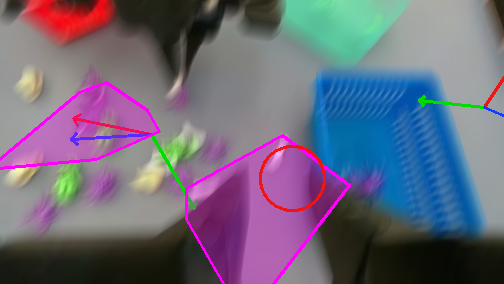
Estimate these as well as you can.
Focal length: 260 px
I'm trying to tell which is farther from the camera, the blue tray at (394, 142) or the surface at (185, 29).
blue tray at (394, 142)

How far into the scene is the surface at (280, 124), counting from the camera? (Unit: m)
0.268

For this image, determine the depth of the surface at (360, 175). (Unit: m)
0.249

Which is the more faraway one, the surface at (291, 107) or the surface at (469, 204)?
surface at (291, 107)

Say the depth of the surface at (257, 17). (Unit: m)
0.203

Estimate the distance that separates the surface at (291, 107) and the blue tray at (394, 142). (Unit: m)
0.112

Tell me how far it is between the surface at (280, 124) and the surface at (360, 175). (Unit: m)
0.093

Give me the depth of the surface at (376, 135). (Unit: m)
0.267

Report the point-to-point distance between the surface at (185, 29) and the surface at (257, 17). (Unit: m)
0.063

